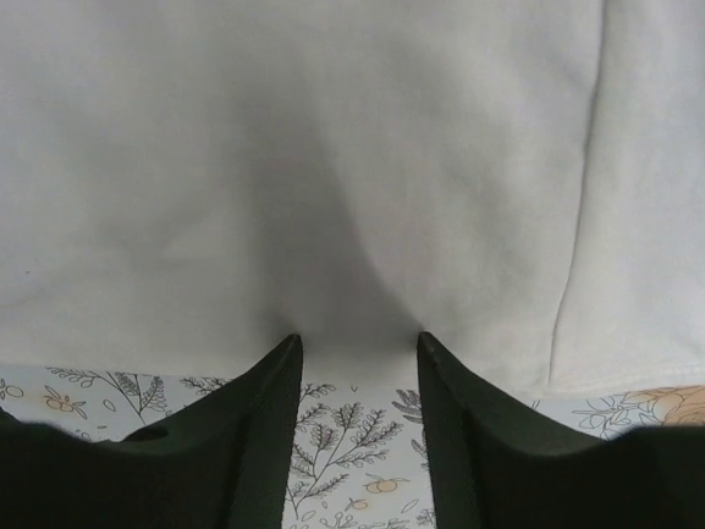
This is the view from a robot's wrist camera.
1. Tell me how much more distant the surface at <222, 249> is than the surface at <259, 373>. Reply in plain English.
Along the optical axis, the surface at <222, 249> is offset behind the surface at <259, 373> by 2.3 cm.
2. Compute the depth of the surface at <43, 273> in camera coordinates. Reply in plain English.
The surface at <43, 273> lies at roughly 13.4 cm from the camera.
3. I want to know how far the surface at <59, 240> is from the camera. Reply in plain English.
Along the camera's viewing axis, the surface at <59, 240> is 12.8 cm out.
4. Answer this for the image: the surface at <672, 268> closer to the camera than the surface at <390, 148>? Yes or no?
no
5. Range to the surface at <111, 28>? Reply in plain English.
The surface at <111, 28> appears at a camera distance of 9.8 cm.
6. What's the length of the vector from the surface at <222, 249> to the surface at <43, 273>? Reply in plain English.
The vector from the surface at <222, 249> to the surface at <43, 273> has a length of 5.2 cm.
7. Give me the direct distance from the surface at <390, 148> to the surface at <672, 268>. Reply in plain English.
The 3D distance between the surface at <390, 148> and the surface at <672, 268> comes to 9.1 cm.
